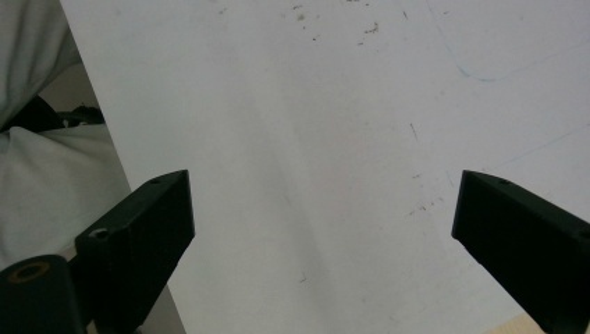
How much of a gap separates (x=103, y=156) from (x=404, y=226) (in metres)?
0.35

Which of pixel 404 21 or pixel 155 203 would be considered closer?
pixel 155 203

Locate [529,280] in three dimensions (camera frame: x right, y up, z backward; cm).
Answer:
(5.7, -2.8, -7.3)

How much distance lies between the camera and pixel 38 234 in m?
0.35

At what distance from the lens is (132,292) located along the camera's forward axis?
6.7 cm

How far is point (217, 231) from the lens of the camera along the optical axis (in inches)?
9.59

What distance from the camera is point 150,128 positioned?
0.808 feet

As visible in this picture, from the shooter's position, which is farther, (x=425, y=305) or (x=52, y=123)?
(x=52, y=123)

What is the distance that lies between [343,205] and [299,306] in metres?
0.09

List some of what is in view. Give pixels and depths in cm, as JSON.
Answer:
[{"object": "sheet", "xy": [313, 139], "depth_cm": 25.6}]

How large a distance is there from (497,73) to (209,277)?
31.0 cm

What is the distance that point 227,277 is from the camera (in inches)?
9.49

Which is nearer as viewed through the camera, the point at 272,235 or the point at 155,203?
the point at 155,203

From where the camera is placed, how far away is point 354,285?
248mm

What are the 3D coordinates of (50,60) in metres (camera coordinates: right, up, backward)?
(-0.337, 0.147, -0.416)

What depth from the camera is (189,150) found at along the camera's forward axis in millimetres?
247

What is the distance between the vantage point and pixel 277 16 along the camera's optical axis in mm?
262

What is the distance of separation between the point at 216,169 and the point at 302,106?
0.292ft
